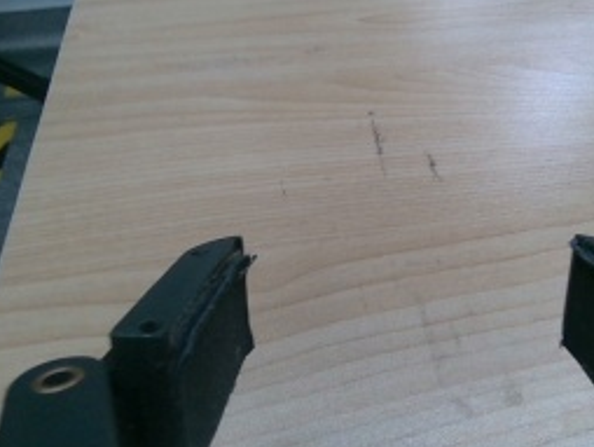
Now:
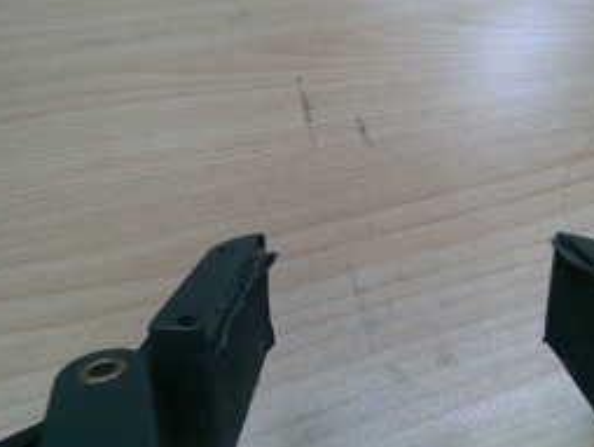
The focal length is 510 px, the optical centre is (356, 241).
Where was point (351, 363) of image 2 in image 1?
[419, 395]
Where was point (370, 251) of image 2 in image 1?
[439, 285]
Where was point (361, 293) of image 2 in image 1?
[429, 326]
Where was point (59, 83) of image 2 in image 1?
[144, 102]
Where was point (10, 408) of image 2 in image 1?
hidden
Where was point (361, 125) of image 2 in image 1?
[431, 160]
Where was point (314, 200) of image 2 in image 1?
[384, 230]
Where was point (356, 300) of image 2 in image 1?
[424, 332]
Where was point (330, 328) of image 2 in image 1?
[399, 358]
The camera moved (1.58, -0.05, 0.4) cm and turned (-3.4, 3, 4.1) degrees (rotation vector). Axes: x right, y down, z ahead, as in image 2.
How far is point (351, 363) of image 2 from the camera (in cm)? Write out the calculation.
Same point in image 1: (419, 395)
Lens distortion: small
With the camera's turn undone = (419, 395) rotated by (3.4, -3, -4.1) degrees = (401, 358)
Shift in x = 401 − 351 = 50 px
Pixels from centre = 401 − 356 = 45 px
Depth = (focal length × move right − pixels from centre × move ahead) / shift = (510 × 1.58 − 45 × 0.4) / 50 = (805.8 − 18) / 50 = 787.8 / 50 = 15.8 cm
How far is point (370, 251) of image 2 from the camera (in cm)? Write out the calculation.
Same point in image 1: (439, 285)
Lens distortion: small
With the camera's turn undone = (439, 285) rotated by (3.4, -3, -4.1) degrees = (413, 249)
Shift in x = 413 − 370 = 43 px
Pixels from centre = 413 − 356 = 57 px
Depth = (focal length × move right − pixels from centre × move ahead) / shift = (510 × 1.58 − 57 × 0.4) / 43 = (805.8 − 22.8) / 43 = 783 / 43 = 18.2 cm
